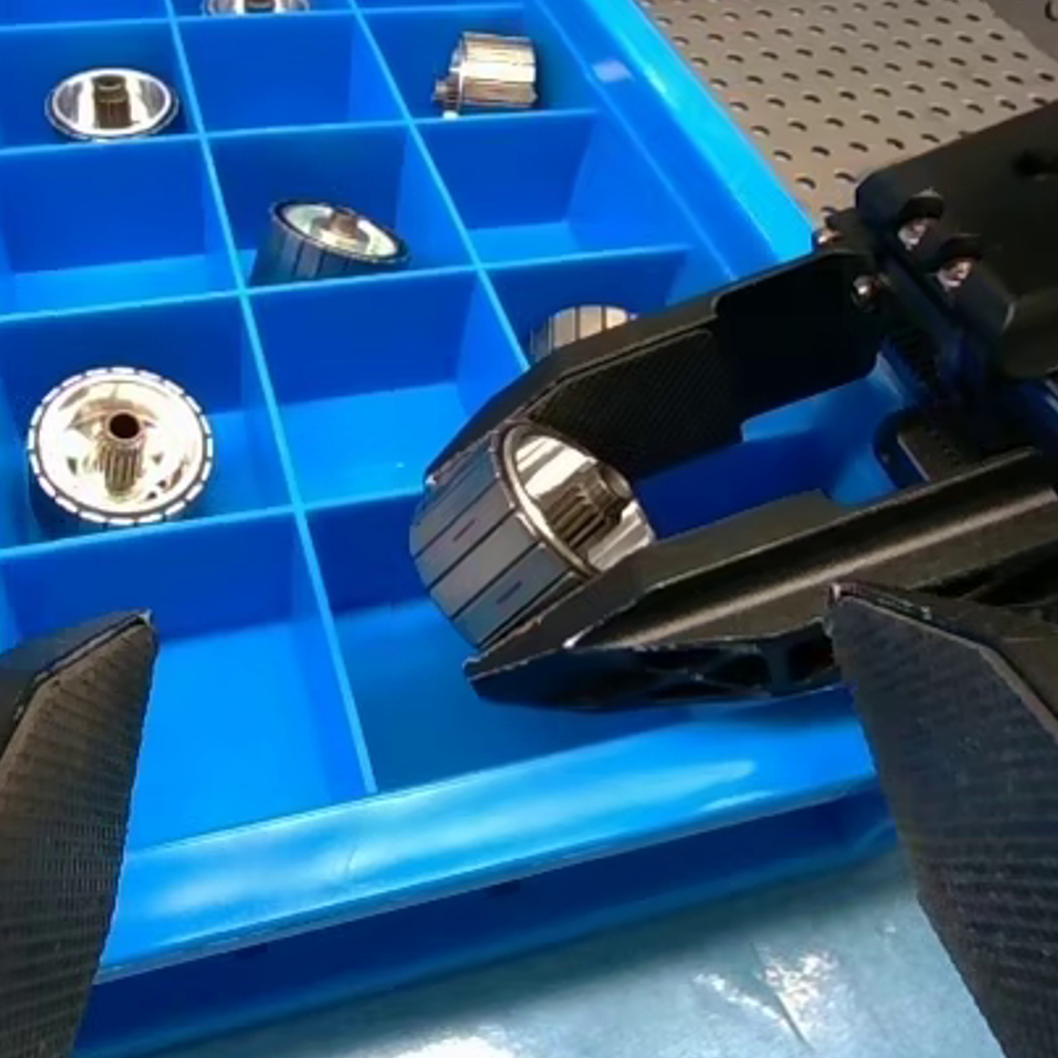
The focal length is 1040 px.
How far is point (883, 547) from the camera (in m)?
0.125
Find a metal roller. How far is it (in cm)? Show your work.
Location: (529, 513)
Endpoints: (423, 579), (606, 465)
Size in the image = √((606 − 423)² + (579 − 465)²) = 216 px
True size ≈ 3.2 cm
Depth = focal length × true size ÷ size in the image = 1040 × 3.2 ÷ 216 = 15.4 cm
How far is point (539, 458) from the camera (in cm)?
15.3
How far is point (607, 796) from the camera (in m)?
0.138
